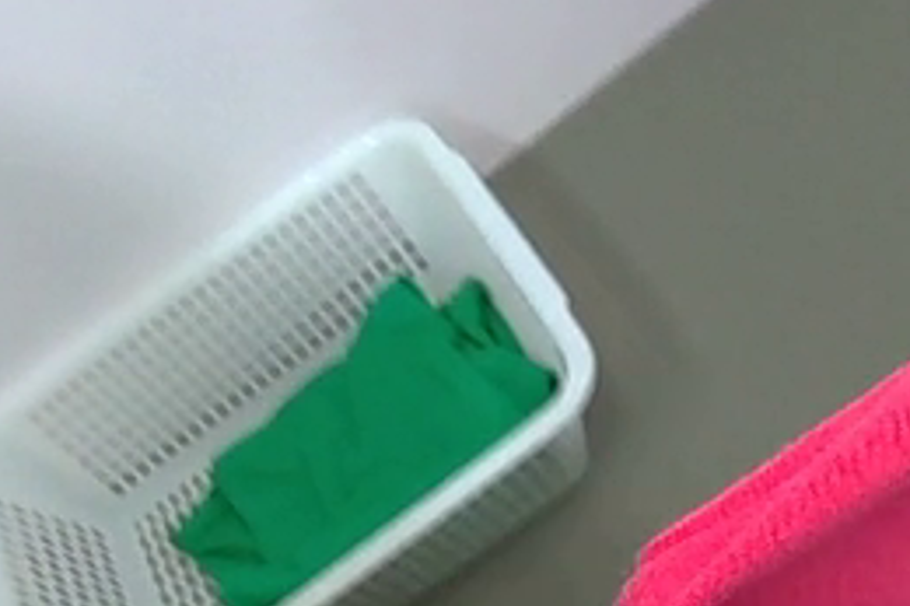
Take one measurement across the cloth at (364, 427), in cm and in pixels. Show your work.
Physical span ≈ 23.6 cm
Edges: (196, 562), (502, 317)
Apparent span = √((502 - 196)² + (562 - 317)²) = 392 px
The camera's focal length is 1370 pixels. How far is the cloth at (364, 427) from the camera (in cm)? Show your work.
Distance from the camera = focal length × physical span / apparent span = 1370 × 23.6 / 392 = 82.5 cm
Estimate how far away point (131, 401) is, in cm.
83.9
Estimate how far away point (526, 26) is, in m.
0.845
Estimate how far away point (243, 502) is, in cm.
80.8
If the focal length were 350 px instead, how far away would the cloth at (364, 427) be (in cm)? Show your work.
Distance from the camera = focal length × physical span / apparent span = 350 × 23.6 / 392 = 21.1 cm
